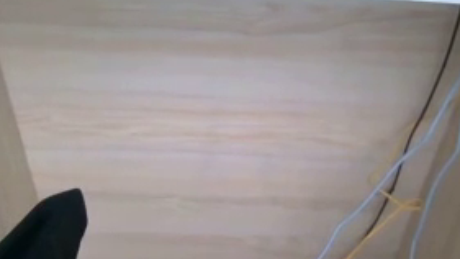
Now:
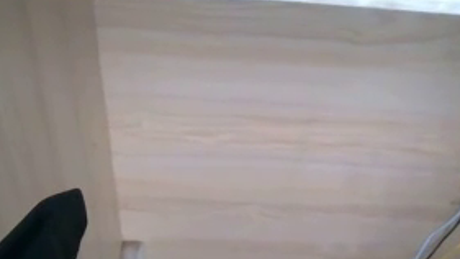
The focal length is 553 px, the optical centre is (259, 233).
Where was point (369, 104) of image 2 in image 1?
[271, 94]
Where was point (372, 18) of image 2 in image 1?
[260, 9]
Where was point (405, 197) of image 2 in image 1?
[323, 189]
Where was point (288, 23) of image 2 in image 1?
[177, 15]
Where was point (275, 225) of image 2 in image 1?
[197, 217]
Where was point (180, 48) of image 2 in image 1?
[74, 40]
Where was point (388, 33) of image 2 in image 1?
[278, 23]
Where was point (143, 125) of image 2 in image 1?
[49, 117]
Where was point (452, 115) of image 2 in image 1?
[356, 105]
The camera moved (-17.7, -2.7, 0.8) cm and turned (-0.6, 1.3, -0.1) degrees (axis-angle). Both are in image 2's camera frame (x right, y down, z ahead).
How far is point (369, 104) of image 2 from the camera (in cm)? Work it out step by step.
In image 1: (271, 94)
Lens distortion: small
With the camera's turn undone = (271, 94) rotated by (0.6, -1.3, 0.1) degrees = (259, 88)
Shift in x = 259 - 369 = -110 px
Pixels from centre = 259 - 259 = 0 px
Depth = (focal length * move right - pixels from centre * move ahead) / shift = (553 * (-17.7) - 0 * 0.8) / (-110) = (-9788.1 - 0) / (-110) = -9788.1 / (-110) = 89.0 cm
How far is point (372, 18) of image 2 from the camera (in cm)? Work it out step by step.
In image 1: (260, 9)
Lens distortion: small
With the camera's turn undone = (260, 9) rotated by (0.6, -1.3, 0.1) degrees = (248, 2)
Shift in x = 248 - 372 = -124 px
Pixels from centre = 248 - 259 = -11 px
Depth = (focal length * move right - pixels from centre * move ahead) / shift = (553 * (-17.7) - (-11) * 0.8) / (-124) = (-9788.1 - (-8.8)) / (-124) = -9779.3 / (-124) = 78.9 cm
